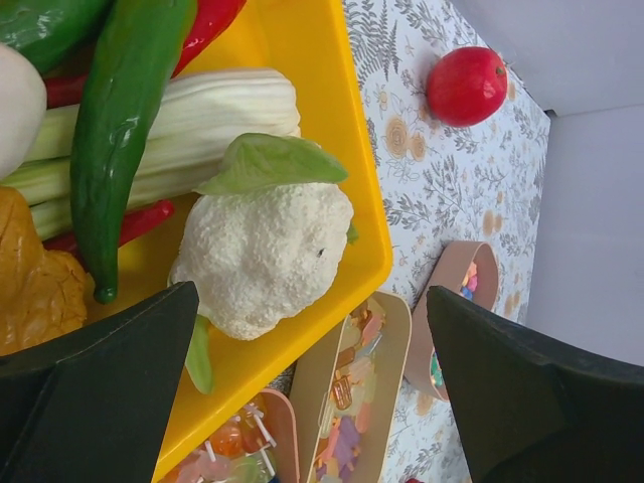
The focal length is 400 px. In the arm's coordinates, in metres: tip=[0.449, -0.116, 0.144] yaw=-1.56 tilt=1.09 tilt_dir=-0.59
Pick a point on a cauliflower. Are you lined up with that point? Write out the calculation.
Cauliflower: pixel (260, 254)
Where the gripper would land if it went straight down: (227, 278)
Error right in the picture ~ 0.008 m
Error up in the picture ~ 0.012 m
Picture right, in the arm's axes = (cos(yaw), sin(yaw)) = (cos(-1.56), sin(-1.56)) = (0.011, -1.000)
Picture up, in the arm's axes = (-sin(yaw), cos(yaw)) = (1.000, 0.011)
Move = error right * picture right + error up * picture up = 0.008 * (0.011, -1.000) + 0.012 * (1.000, 0.011) = (0.012, -0.008) m
Goal = tip + move = (0.449, -0.116) + (0.012, -0.008) = (0.461, -0.124) m
Length of the move = sqrt(0.012**2 + (-0.008)**2) = 0.014 m
Lined up (within 0.02 m)? 0.014 < 0.02, so yes
